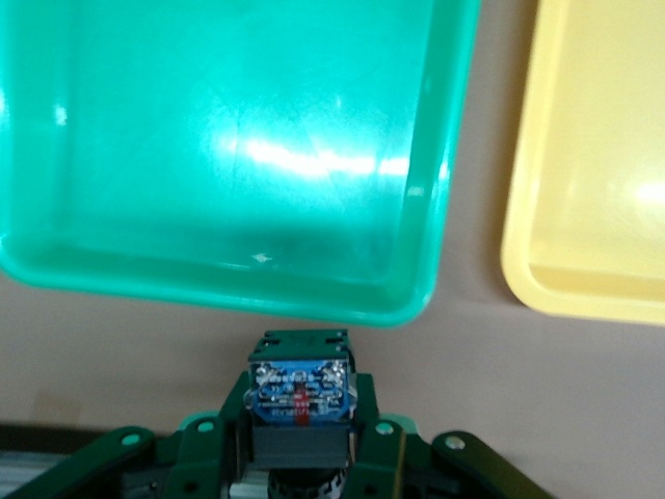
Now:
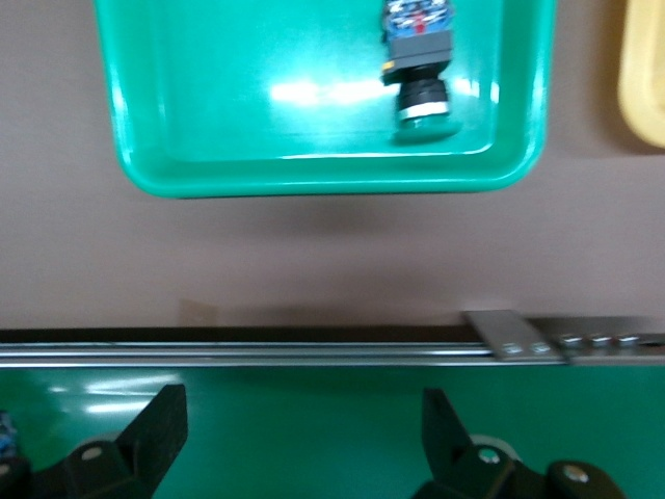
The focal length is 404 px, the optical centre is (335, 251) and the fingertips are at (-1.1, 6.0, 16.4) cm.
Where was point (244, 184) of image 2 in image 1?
[127, 287]
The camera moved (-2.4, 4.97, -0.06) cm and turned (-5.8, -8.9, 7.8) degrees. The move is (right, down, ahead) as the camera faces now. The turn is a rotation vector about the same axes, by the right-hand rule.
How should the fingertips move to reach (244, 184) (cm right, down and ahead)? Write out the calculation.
Match in image 1: (127, 287)
Lens distortion: small
Without the rotation = (127, 287) rotated by (5.8, 8.9, -7.8) degrees = (206, 267)
Disparity in y = 267 - 184 = 83 px
Pixels from centre = 267 - 251 = 16 px
Depth = (focal length · move down - pixels from centre · move ahead) / disparity = (404 · 4.97 - 16 · (-0.06)) / 83 = (2007.88 - (-0.96)) / 83 = 2008.84 / 83 = 24.2 cm
Right of the camera = (x - centre x) · depth / focal length = (244 - 335) · 24.2 / 404 = -5.5 cm
Down from the camera = (y - centre y) · depth / focal length = (184 - 251) · 24.2 / 404 = -4.0 cm
Offset = (right, down, depth) - fingertips = (-5.5, -4.0, 24.2) - (-1.1, 6.0, 16.4) = (-4.4, -10.0, 7.8) cm
Between the fingers? no
